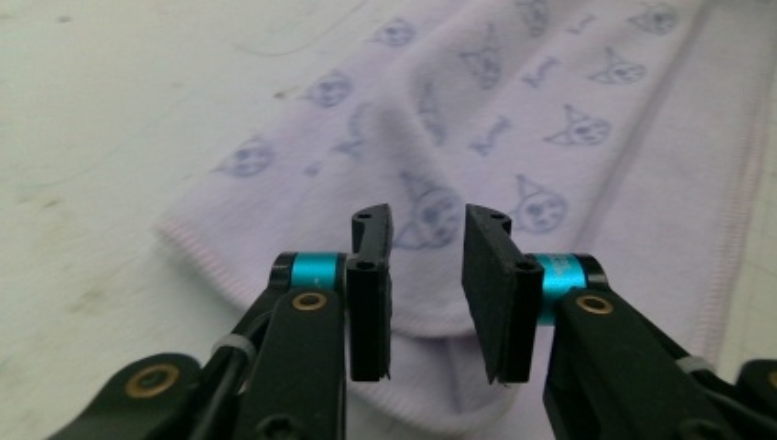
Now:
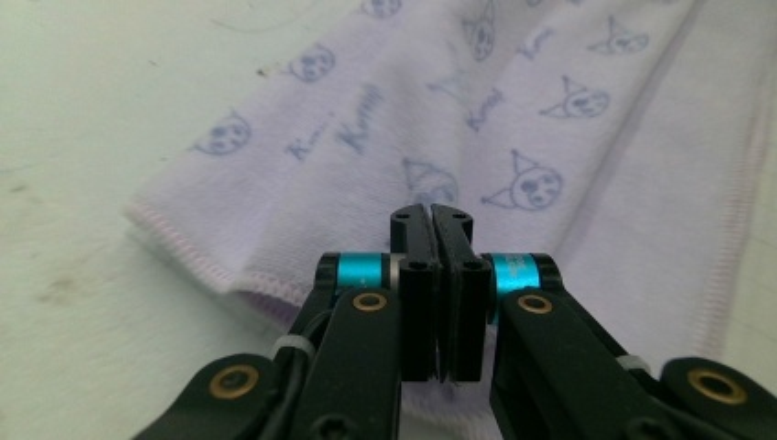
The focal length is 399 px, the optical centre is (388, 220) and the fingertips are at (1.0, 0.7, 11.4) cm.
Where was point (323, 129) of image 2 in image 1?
[340, 152]
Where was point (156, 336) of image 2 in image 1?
[181, 346]
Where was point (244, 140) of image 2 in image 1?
[267, 162]
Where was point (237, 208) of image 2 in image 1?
[260, 227]
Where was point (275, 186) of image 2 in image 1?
[295, 206]
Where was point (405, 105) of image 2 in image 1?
[411, 130]
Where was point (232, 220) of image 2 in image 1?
[255, 239]
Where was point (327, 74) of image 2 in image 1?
[344, 99]
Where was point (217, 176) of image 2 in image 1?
[241, 197]
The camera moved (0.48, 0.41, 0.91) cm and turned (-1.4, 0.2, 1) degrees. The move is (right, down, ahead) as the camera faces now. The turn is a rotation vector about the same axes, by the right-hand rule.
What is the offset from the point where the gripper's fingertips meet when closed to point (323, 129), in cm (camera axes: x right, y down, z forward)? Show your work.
Same point in image 1: (340, 152)
Lens distortion: small
Corrected for the turn = (340, 152) rotated by (1.4, -0.2, -1) degrees = (337, 143)
Disparity in x = 337 - 323 = 14 px
Pixels from centre = 337 - 388 = -51 px
Depth = (focal length * move right - pixels from centre * move ahead) / disparity = (399 * 0.48 - (-51) * 0.91) / 14 = (191.52 - (-46.41)) / 14 = 237.93 / 14 = 17.0 cm
Right of the camera = (x - centre x) * depth / focal length = (323 - 388) * 17.0 / 399 = -2.8 cm
Down from the camera = (y - centre y) * depth / focal length = (129 - 220) * 17.0 / 399 = -3.9 cm
Offset = (right, down, depth) - fingertips = (-2.8, -3.9, 17.0) - (1.0, 0.7, 11.4) = (-3.8, -4.6, 5.6) cm
Between the fingers? no
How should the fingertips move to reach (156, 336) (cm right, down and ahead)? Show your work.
Same point in image 1: (181, 346)
Lens distortion: small
Corrected for the turn = (181, 346) rotated by (1.4, -0.2, -1) degrees = (183, 339)
Disparity in x = 183 - 156 = 27 px
Pixels from centre = 183 - 388 = -205 px
Depth = (focal length * move right - pixels from centre * move ahead) / disparity = (399 * 0.48 - (-205) * 0.91) / 27 = (191.52 - (-186.55)) / 27 = 378.07 / 27 = 14.0 cm
Right of the camera = (x - centre x) * depth / focal length = (156 - 388) * 14.0 / 399 = -8.1 cm
Down from the camera = (y - centre y) * depth / focal length = (336 - 220) * 14.0 / 399 = 4.1 cm
Offset = (right, down, depth) - fingertips = (-8.1, 4.1, 14.0) - (1.0, 0.7, 11.4) = (-9.1, 3.4, 2.6) cm
Between the fingers? no
